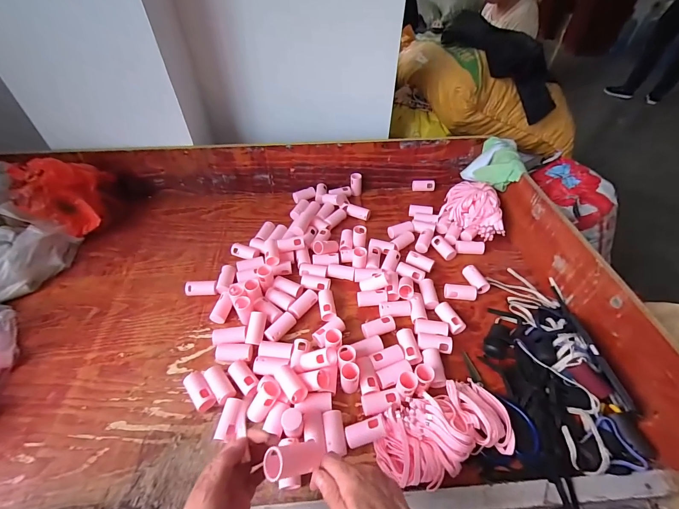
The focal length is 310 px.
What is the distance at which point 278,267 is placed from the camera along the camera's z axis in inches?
28.56

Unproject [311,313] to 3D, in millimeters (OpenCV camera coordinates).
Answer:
(-60, 126, 671)

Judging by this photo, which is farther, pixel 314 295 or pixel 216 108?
pixel 216 108

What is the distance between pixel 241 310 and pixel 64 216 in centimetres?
54.4

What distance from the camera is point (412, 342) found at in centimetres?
59.9

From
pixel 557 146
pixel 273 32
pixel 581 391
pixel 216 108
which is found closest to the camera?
pixel 581 391

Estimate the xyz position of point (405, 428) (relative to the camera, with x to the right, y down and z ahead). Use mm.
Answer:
(104, 274, 493)

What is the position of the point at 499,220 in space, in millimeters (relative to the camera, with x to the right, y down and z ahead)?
(389, -82, 761)

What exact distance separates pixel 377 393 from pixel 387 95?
2.639ft

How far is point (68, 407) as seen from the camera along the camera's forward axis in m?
0.564

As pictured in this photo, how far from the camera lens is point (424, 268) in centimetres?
72.9

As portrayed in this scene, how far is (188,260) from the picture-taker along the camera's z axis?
31.02 inches

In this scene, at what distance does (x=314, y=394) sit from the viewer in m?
0.534

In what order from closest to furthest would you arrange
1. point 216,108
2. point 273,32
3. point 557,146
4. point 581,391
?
1. point 581,391
2. point 273,32
3. point 216,108
4. point 557,146

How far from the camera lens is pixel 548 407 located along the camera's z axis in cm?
51.7

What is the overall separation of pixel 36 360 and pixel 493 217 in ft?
3.374

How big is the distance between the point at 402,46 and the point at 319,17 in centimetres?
85.4

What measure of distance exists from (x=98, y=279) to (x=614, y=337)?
3.605 ft

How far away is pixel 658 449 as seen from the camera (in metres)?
0.473

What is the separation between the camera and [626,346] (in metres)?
0.517

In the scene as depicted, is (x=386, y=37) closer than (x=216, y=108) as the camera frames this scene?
Yes

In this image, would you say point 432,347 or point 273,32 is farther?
point 273,32

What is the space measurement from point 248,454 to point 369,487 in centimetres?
14.0
